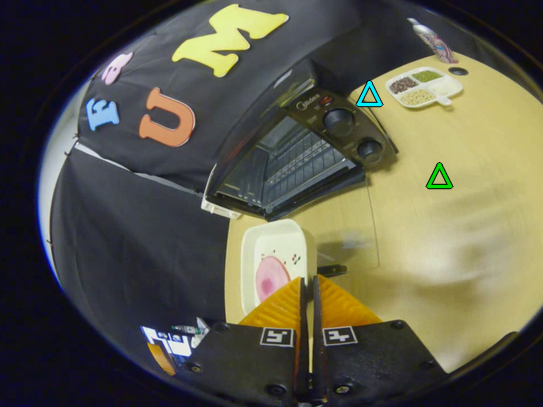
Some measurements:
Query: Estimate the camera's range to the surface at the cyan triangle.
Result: 33.7 cm
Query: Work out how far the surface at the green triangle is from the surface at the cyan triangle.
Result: 32.7 cm
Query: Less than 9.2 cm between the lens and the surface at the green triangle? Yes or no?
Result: no
